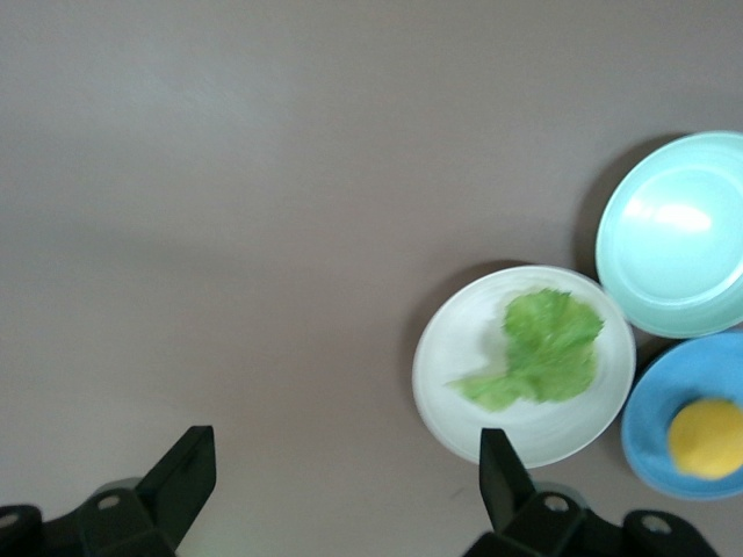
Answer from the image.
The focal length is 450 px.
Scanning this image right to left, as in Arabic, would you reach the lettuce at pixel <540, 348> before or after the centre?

Before

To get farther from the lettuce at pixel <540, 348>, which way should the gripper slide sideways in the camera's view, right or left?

Left

